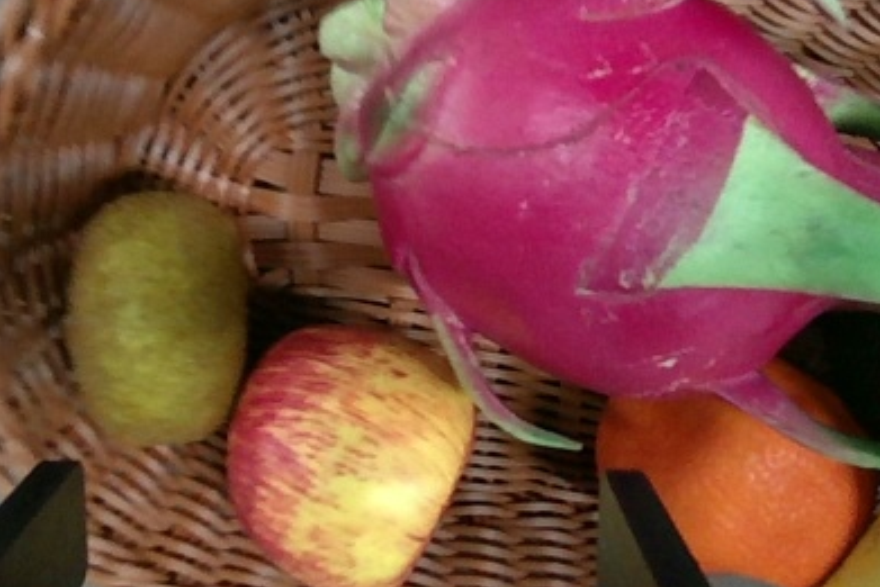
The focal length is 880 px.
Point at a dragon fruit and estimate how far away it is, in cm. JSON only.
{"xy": [595, 181], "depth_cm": 17.0}
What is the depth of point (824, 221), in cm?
16.9
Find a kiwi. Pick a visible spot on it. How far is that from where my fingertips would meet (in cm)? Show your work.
Where the fingertips would meet: pixel (343, 519), depth: about 16.4 cm
Kiwi: pixel (156, 315), depth: about 21.1 cm
Forward = object depth - fingertip depth = 21.1 - 16.4 = 4.7 cm
Right of the fingertips: about -4.8 cm
Down from the fingertips: about -3.2 cm
Total distance = sqrt(forward^2 + right^2 + down^2) = sqrt(4.7^2 + (-4.8)^2 + (-3.2)^2) = 7.4 cm
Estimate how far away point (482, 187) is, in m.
0.17
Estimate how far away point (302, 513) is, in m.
0.22
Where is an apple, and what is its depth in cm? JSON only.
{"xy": [347, 453], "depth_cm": 21.7}
